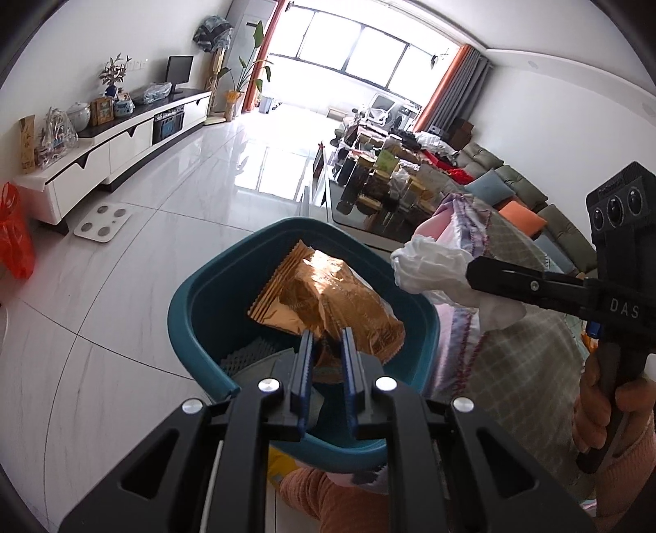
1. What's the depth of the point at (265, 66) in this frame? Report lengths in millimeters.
2101 mm
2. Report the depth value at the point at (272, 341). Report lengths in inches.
13 in
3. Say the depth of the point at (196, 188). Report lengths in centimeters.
126 cm
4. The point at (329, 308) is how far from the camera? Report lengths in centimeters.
13 cm
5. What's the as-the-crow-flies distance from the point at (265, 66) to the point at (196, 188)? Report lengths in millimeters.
2067 mm
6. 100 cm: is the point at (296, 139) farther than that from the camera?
Yes
